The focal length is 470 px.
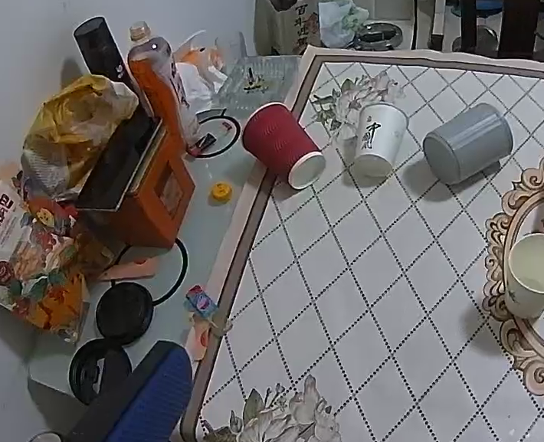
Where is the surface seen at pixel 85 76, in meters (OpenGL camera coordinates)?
(-0.277, 0.200, -0.620)

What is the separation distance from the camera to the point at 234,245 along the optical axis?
2.113ft

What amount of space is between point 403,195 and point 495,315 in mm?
214

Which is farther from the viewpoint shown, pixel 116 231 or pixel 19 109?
pixel 116 231

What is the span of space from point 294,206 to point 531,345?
0.364 meters

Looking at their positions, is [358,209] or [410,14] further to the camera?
[410,14]

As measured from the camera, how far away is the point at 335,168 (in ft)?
2.251

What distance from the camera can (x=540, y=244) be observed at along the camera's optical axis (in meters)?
0.438

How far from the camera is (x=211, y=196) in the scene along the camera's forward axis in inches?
27.87

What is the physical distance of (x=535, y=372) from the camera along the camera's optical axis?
44.1cm

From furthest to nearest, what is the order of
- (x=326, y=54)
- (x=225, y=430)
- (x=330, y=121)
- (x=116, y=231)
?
(x=326, y=54), (x=330, y=121), (x=116, y=231), (x=225, y=430)

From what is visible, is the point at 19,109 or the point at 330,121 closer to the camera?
the point at 19,109

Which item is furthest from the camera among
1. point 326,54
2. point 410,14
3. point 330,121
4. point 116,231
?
point 410,14

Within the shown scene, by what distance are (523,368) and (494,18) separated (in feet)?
7.316

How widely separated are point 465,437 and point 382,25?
1.317m

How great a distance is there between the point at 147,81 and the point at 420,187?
0.431m

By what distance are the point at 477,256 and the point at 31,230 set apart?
576 mm

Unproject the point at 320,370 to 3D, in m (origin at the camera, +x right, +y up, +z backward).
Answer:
(0.050, -0.168, -0.510)

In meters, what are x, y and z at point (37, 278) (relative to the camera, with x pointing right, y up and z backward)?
(-0.308, -0.073, -0.554)

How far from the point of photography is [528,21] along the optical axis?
1.187 metres

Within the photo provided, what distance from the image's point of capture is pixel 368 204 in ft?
2.079

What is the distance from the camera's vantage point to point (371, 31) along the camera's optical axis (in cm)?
139.1

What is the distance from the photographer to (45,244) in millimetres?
569
